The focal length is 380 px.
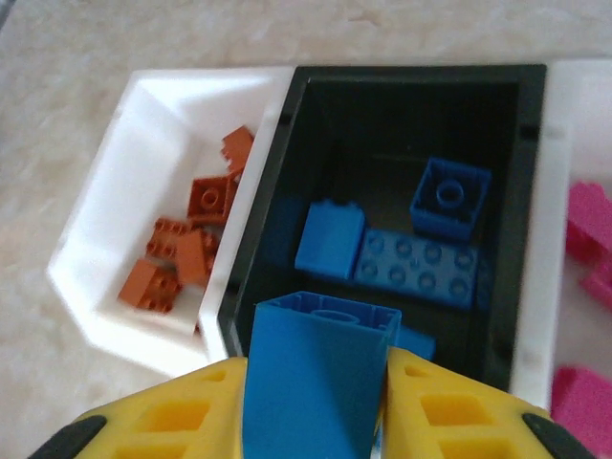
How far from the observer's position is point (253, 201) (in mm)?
186

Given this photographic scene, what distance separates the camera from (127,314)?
0.26 metres

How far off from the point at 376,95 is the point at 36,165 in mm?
365

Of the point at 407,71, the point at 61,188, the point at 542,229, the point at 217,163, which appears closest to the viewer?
the point at 542,229

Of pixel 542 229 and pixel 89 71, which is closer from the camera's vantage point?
pixel 542 229

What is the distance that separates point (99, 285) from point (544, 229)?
0.25m

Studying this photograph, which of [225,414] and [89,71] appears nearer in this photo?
[225,414]

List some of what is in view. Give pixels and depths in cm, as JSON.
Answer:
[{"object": "blue lego", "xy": [312, 382], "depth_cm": 8.0}]

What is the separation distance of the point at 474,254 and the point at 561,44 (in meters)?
0.16

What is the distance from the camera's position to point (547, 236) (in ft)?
0.45

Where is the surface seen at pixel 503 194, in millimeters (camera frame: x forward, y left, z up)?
(153, -81, 16)

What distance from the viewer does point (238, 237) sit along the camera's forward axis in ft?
0.60

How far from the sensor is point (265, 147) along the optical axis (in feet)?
0.64

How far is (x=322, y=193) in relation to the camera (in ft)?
0.79

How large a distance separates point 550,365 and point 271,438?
101mm

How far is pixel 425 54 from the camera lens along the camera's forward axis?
0.894 ft

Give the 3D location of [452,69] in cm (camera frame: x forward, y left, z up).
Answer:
(17.3, -6.8, 7.6)

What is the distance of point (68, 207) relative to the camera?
1.135ft
